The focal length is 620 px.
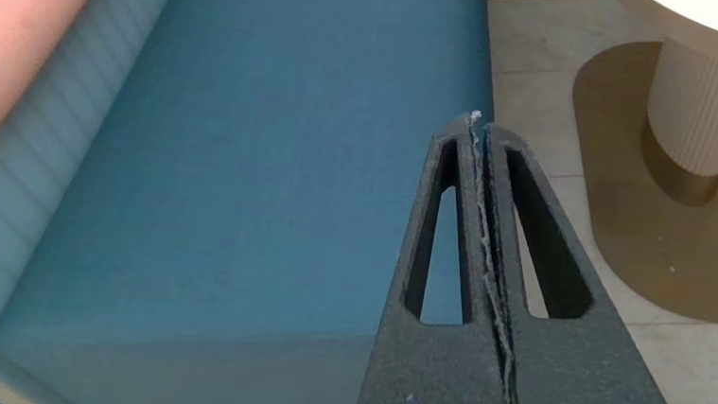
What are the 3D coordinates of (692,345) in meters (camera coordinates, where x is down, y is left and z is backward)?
(0.237, -0.550, -0.982)

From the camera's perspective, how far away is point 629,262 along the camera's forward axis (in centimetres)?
108.6

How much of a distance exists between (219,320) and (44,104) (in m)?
0.340

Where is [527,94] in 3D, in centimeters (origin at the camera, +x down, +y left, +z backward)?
(-24.9, -38.9, -138.2)

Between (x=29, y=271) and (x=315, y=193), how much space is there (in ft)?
0.984

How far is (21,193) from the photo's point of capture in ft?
2.234

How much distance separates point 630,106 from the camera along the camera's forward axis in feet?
4.292

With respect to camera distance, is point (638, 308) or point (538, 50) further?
point (538, 50)

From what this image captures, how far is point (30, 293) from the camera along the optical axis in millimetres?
652

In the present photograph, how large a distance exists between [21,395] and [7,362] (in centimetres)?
4.7

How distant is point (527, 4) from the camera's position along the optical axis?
62.58 inches

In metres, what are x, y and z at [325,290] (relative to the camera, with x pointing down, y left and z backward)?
(0.082, 0.029, -0.594)

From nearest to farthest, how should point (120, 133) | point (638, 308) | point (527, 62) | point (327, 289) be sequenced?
point (327, 289) < point (120, 133) < point (638, 308) < point (527, 62)

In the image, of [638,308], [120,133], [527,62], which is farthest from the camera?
[527,62]

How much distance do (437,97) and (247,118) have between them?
0.767 feet

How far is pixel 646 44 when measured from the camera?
142.1 cm

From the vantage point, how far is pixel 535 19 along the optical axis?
1549mm

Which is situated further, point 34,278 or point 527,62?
point 527,62

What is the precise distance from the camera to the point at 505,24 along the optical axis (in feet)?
5.108

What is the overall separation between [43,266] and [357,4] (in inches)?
20.72

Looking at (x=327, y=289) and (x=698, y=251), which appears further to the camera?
(x=698, y=251)

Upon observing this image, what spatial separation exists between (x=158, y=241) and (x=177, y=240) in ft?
0.065

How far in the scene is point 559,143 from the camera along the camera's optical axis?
127.7 centimetres
